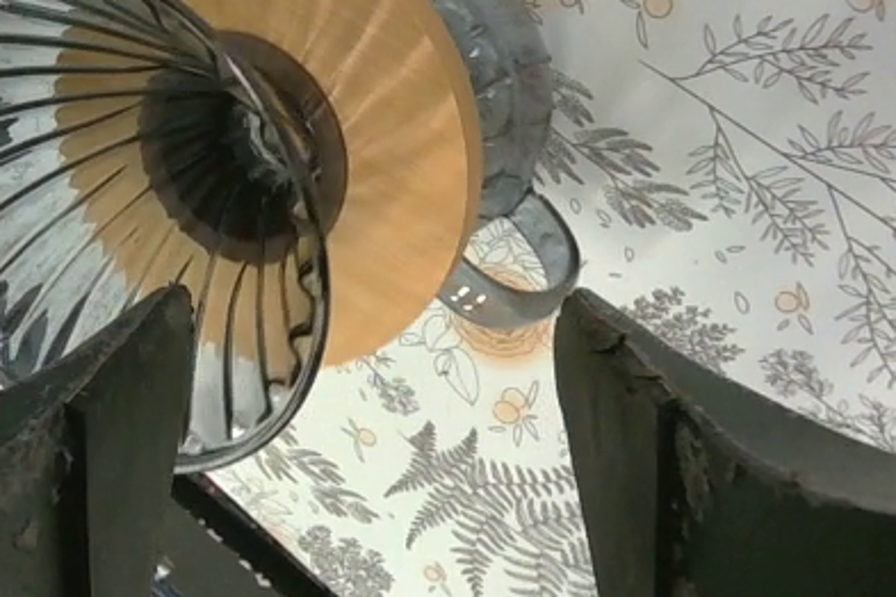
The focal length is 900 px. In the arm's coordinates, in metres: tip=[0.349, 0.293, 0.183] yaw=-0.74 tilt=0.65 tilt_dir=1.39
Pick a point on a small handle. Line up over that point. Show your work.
Small handle: at (514, 251)
Spot straight below the gripper: (472, 193)
Offset right in the image ~ -0.014 m (measured parallel to the ground, though from here the point appears right of the landing spot)
Offset up in the image ~ -0.060 m
Image right, in the arm's axes = (cos(yaw), sin(yaw)) = (cos(-0.74), sin(-0.74)) = (0.738, -0.674)
Image up, in the arm's axes = (-sin(yaw), cos(yaw)) = (0.674, 0.738)
Move = offset right * image right + offset up * image up = -0.014 * (0.738, -0.674) + (-0.060) * (0.674, 0.738) = (-0.051, -0.035) m
Goal = tip + move = (0.349, 0.293) + (-0.051, -0.035) = (0.298, 0.258) m
Distance to move = sqrt((-0.051)**2 + (-0.035)**2) = 0.062 m
Already lined up (within 0.02 m)? 0.062 >= 0.02, so no
